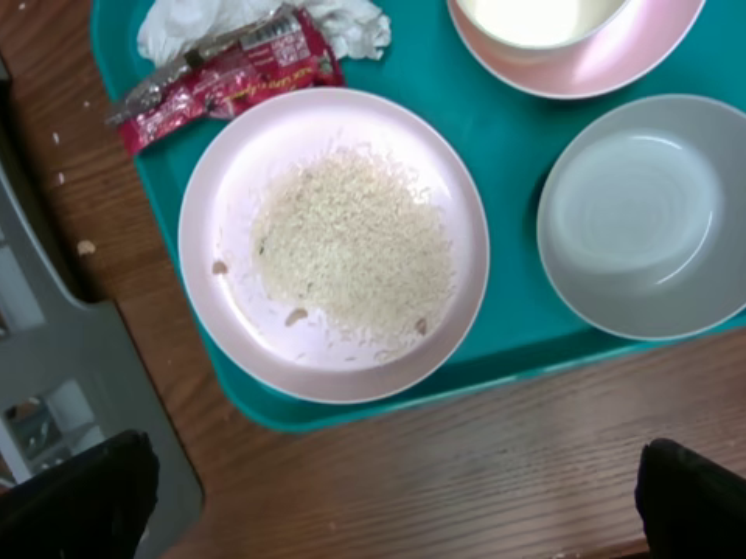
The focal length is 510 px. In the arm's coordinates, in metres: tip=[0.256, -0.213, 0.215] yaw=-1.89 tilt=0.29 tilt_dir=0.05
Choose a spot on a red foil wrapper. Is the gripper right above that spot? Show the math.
Red foil wrapper: pixel (219, 86)
Going straight down, the gripper lands at: (437, 273)
Offset right in the image ≈ -0.122 m
Offset up in the image ≈ 0.105 m
Image right, in the arm's axes = (cos(yaw), sin(yaw)) = (cos(-1.89), sin(-1.89)) = (-0.314, -0.949)
Image up, in the arm's axes = (-sin(yaw), cos(yaw)) = (0.949, -0.314)
Move = offset right × image right + offset up × image up = -0.122 × (-0.314, -0.949) + 0.105 × (0.949, -0.314) = (0.138, 0.083) m
New position = tip + move = (0.256, -0.213) + (0.138, 0.083) = (0.394, -0.130) m
Distance to move = √(0.138² + 0.083²) = 0.161 m
Lined up (within 0.02 m)? 0.161 ≥ 0.02, so no
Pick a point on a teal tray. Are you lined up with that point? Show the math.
Teal tray: pixel (513, 148)
Going straight down, the gripper lands at: (437, 273)
Offset right in the image ≈ 0.042 m
Offset up in the image ≈ 0.074 m
Image right, in the arm's axes = (cos(yaw), sin(yaw)) = (cos(-1.89), sin(-1.89)) = (-0.314, -0.949)
Image up, in the arm's axes = (-sin(yaw), cos(yaw)) = (0.949, -0.314)
Move = offset right × image right + offset up × image up = 0.042 × (-0.314, -0.949) + 0.074 × (0.949, -0.314) = (0.057, -0.063) m
New position = tip + move = (0.256, -0.213) + (0.057, -0.063) = (0.313, -0.276) m
Distance to move = √(0.057² + (-0.063)²) = 0.085 m
Lined up (within 0.02 m)? 0.085 ≥ 0.02, so no
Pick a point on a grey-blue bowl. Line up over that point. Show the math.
Grey-blue bowl: pixel (665, 216)
Going straight down, the gripper lands at: (437, 273)
Offset right in the image ≈ 0.129 m
Offset up in the image ≈ 0.036 m
Image right, in the arm's axes = (cos(yaw), sin(yaw)) = (cos(-1.89), sin(-1.89)) = (-0.314, -0.949)
Image up, in the arm's axes = (-sin(yaw), cos(yaw)) = (0.949, -0.314)
Move = offset right × image right + offset up × image up = 0.129 × (-0.314, -0.949) + 0.036 × (0.949, -0.314) = (-0.006, -0.134) m
New position = tip + move = (0.256, -0.213) + (-0.006, -0.134) = (0.250, -0.347) m
Distance to move = √((-0.006)² + (-0.134)²) = 0.134 m
Already lined up (within 0.02 m)? 0.134 ≥ 0.02, so no
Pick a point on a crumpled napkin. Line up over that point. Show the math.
Crumpled napkin: pixel (355, 28)
Going straight down, the gripper lands at: (437, 273)
Offset right in the image ≈ -0.048 m
Offset up in the image ≈ 0.135 m
Image right, in the arm's axes = (cos(yaw), sin(yaw)) = (cos(-1.89), sin(-1.89)) = (-0.314, -0.949)
Image up, in the arm's axes = (-sin(yaw), cos(yaw)) = (0.949, -0.314)
Move = offset right × image right + offset up × image up = -0.048 × (-0.314, -0.949) + 0.135 × (0.949, -0.314) = (0.143, 0.003) m
New position = tip + move = (0.256, -0.213) + (0.143, 0.003) = (0.399, -0.210) m
Distance to move = √(0.143² + 0.003²) = 0.143 m
Already lined up (within 0.02 m)? 0.143 ≥ 0.02, so no
